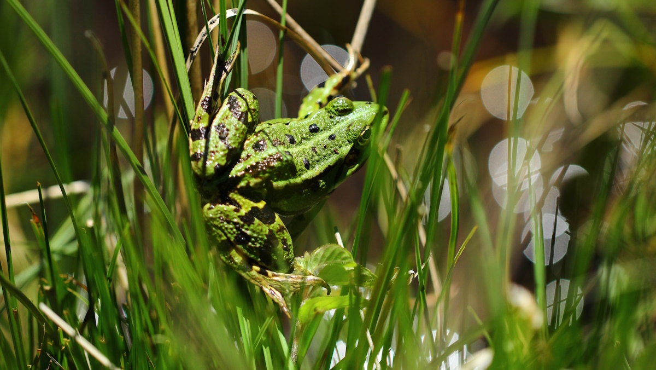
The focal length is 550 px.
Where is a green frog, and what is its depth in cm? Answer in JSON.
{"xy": [273, 173], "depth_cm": 17.1}
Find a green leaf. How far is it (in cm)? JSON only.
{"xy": [335, 267], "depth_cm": 14.0}
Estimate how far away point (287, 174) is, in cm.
17.4
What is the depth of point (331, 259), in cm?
13.9
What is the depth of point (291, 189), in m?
0.17
